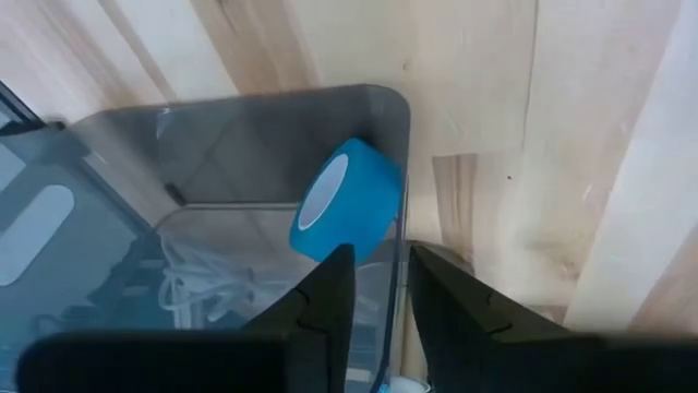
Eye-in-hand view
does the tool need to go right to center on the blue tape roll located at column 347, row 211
no
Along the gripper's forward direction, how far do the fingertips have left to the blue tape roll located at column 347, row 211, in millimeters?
45mm
